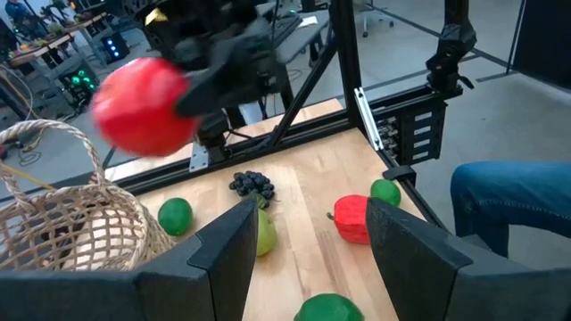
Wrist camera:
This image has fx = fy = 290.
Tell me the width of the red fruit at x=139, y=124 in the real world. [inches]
2.5
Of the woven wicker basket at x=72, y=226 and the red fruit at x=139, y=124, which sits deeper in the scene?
woven wicker basket
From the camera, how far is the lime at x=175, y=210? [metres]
0.576
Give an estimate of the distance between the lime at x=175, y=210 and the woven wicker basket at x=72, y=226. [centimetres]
17.6
